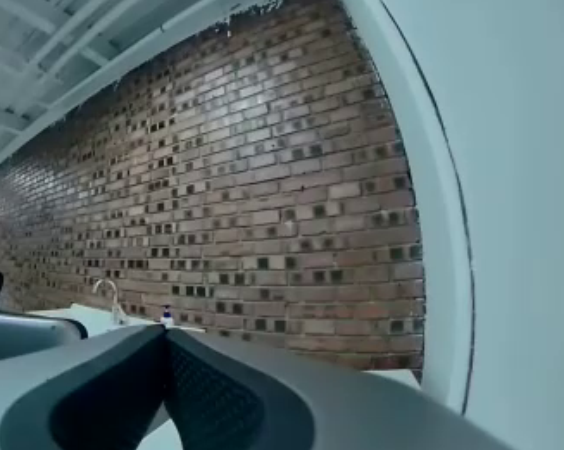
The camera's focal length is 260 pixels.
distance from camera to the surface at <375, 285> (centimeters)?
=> roughly 95.2 centimetres
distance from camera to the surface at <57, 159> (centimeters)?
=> roughly 149.7 centimetres
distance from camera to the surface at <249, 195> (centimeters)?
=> roughly 109.6 centimetres
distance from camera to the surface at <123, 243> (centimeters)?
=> roughly 123.1 centimetres
